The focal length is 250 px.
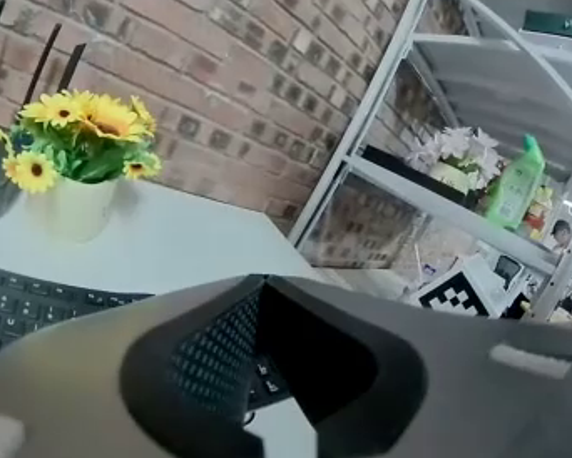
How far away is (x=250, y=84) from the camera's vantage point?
48.4cm

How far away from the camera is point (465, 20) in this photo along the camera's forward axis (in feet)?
2.494

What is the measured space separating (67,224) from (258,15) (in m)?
0.517

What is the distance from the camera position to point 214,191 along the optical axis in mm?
600

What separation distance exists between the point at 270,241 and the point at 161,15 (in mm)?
525

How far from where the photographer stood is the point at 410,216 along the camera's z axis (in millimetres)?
1324

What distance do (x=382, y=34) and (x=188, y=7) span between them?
579mm

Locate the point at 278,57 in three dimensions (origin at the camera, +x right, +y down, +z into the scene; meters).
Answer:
(-0.011, -0.382, 0.479)

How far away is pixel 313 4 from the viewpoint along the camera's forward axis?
1.436 ft

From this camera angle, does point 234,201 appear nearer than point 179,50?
No

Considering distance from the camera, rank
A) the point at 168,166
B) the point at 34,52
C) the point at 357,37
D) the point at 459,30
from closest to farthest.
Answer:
1. the point at 34,52
2. the point at 168,166
3. the point at 357,37
4. the point at 459,30

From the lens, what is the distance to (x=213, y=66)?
42.0 cm

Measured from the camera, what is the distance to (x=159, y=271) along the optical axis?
0.320 metres

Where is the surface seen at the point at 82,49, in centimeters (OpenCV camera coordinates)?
(-27.4, -22.1, 21.4)

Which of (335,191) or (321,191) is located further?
(335,191)

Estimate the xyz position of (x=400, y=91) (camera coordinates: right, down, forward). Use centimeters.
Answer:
(41.7, -45.7, 76.0)

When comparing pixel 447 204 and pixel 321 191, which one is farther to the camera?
pixel 321 191

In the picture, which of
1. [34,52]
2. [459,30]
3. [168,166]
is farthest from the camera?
[459,30]

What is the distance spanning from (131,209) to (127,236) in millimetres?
75

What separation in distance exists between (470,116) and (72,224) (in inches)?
51.67

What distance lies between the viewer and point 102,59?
1.010ft

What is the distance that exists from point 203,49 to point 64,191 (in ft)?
1.214

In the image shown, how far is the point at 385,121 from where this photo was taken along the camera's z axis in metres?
0.796
